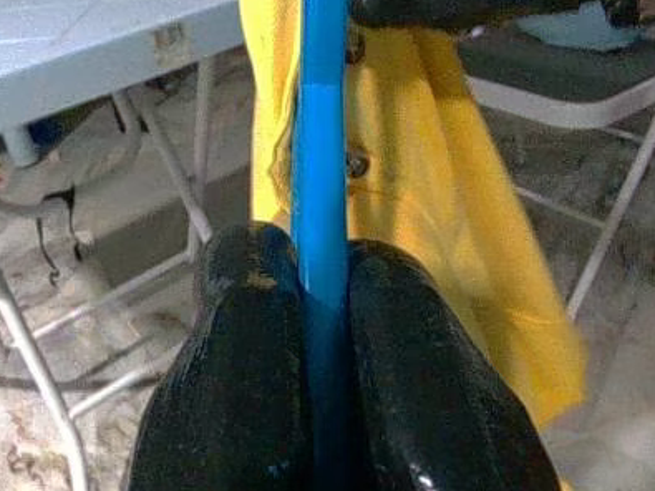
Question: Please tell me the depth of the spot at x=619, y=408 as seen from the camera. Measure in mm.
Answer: Around 1048mm.

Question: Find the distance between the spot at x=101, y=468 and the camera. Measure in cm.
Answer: Around 98.9cm.

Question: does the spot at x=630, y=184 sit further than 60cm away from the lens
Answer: Yes.

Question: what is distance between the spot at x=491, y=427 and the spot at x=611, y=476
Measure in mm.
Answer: Around 1020mm.

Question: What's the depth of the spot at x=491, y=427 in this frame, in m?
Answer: Around 0.063m.

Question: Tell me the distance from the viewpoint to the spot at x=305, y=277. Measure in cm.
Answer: Around 8.3cm.

